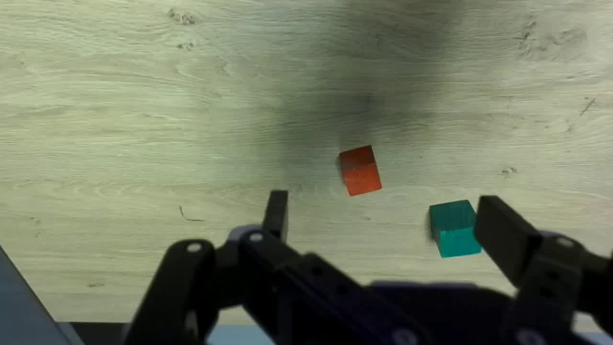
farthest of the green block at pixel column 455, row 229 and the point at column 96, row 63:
the green block at pixel column 455, row 229
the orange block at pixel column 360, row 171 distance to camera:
41.4 centimetres
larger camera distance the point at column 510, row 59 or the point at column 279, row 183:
the point at column 279, row 183
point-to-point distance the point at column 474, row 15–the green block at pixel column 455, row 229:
24.2 centimetres
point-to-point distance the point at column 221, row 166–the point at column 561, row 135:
40.3 centimetres
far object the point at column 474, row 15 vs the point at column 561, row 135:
the point at column 561, row 135
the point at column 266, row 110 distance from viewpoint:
39.2 centimetres
